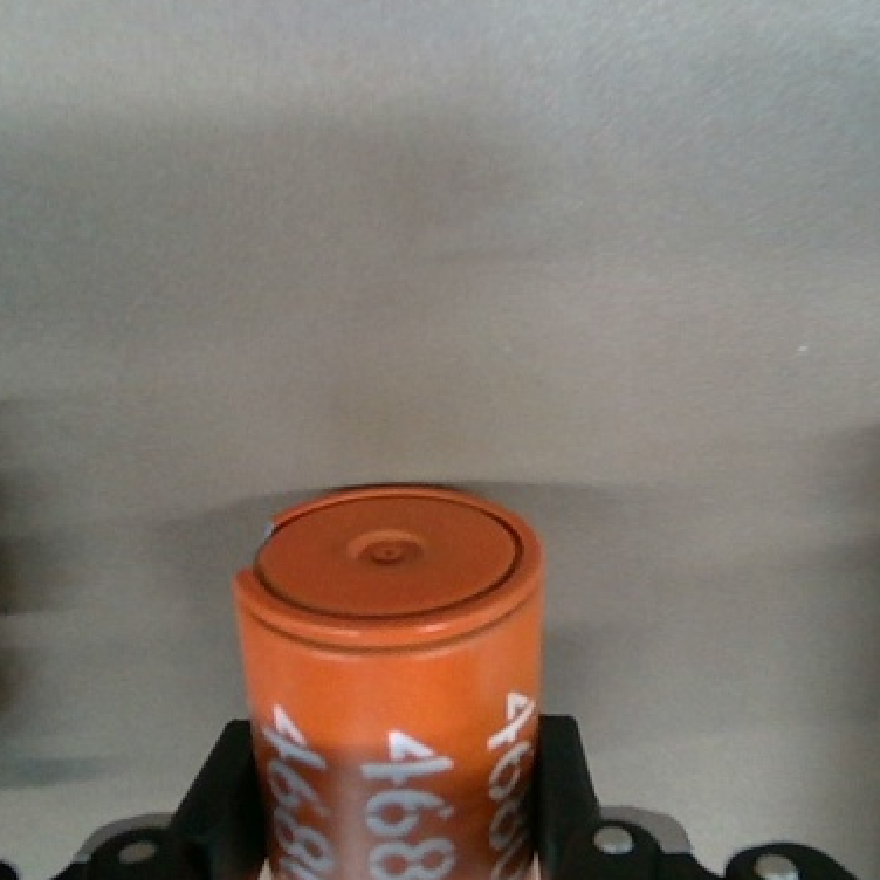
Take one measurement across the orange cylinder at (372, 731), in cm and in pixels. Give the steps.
True span ≈ 4.0 cm
Endpoints: (253, 731), (537, 731)
Span in pixels = 537 − 253 = 284 px
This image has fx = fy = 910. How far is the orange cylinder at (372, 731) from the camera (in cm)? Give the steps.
Depth = focal length × true span / span in pixels = 910 × 4.0 / 284 = 12.8 cm
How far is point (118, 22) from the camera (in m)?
0.126
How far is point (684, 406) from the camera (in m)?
0.154
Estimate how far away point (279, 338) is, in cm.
14.4
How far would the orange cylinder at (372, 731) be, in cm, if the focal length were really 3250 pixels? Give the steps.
Depth = focal length × true span / span in pixels = 3250 × 4.0 / 284 = 45.8 cm
